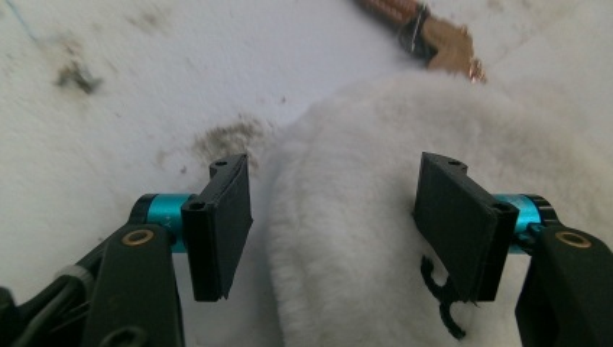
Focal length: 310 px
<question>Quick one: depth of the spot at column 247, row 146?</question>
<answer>0.127 m</answer>
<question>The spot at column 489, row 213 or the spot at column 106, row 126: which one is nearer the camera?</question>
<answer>The spot at column 489, row 213</answer>
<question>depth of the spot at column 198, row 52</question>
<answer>0.141 m</answer>
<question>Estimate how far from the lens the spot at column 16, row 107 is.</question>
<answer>0.113 m</answer>
